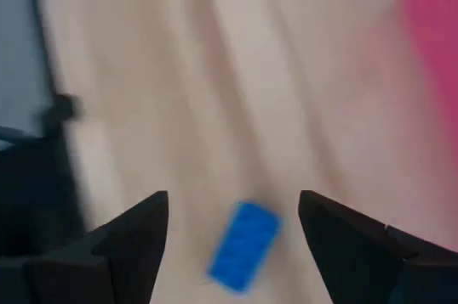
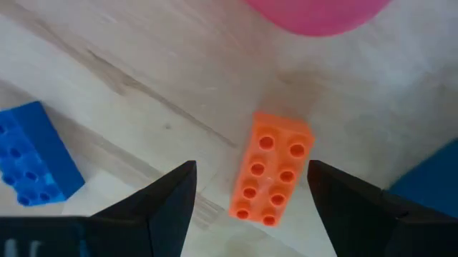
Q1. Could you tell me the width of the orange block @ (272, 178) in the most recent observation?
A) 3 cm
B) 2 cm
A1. A

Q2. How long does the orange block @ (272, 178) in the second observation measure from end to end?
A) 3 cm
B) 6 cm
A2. B

